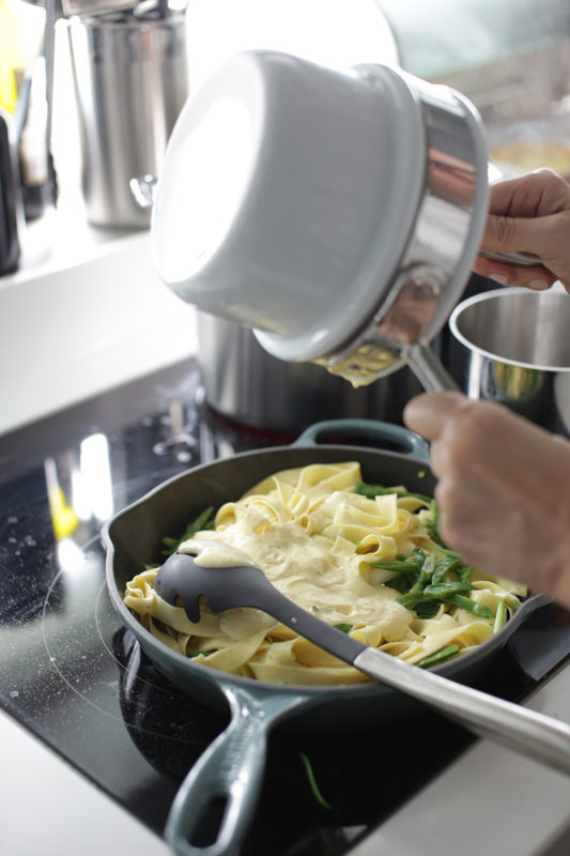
> Tell me how far into the scene the skillet rim at <272, 687> sits, measured from the camera. Use inches. Digits only.
31.7
> Point <340, 352> and the skillet rim at <272, 687>: distance (inches)? Digits only.
7.5
> Compare the depth of the pouring saucepan at <324, 211> and the metal pot in background at <286, 385>; which is closer to the camera?
pouring saucepan
